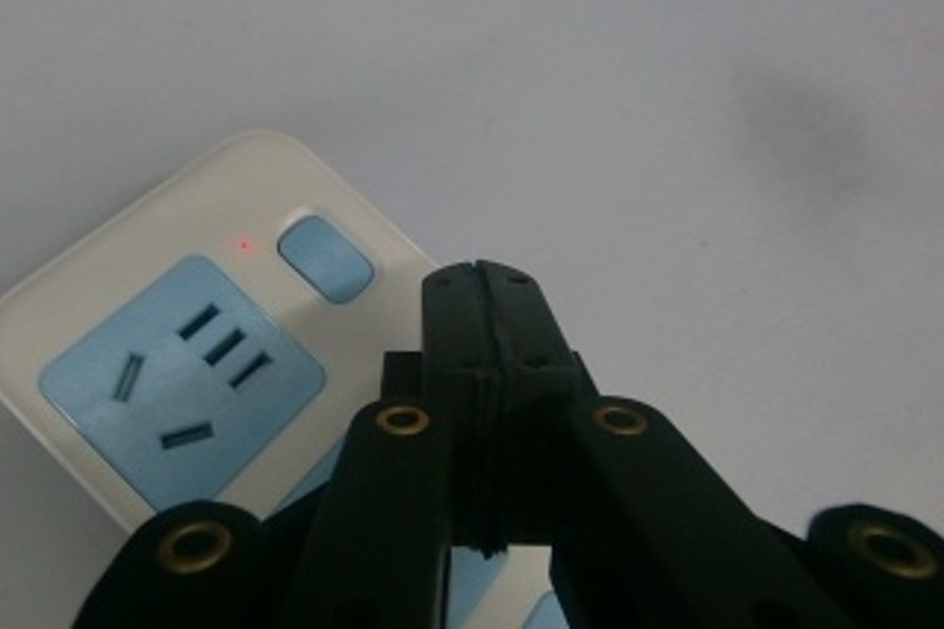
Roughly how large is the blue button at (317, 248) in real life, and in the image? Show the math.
Actual size ≈ 1.9 cm
Endpoints: (292, 223), (361, 292)
Apparent size = √((361 − 292)² + (292 − 223)²) = 98 px
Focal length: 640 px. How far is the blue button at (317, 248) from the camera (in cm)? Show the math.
Depth = focal length × actual size / apparent size = 640 × 1.9 / 98 = 12.4 cm
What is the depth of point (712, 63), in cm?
21.5
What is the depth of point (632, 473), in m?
0.06
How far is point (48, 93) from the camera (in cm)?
15.3
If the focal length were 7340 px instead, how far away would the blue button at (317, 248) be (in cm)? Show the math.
Depth = focal length × actual size / apparent size = 7340 × 1.9 / 98 = 142.3 cm
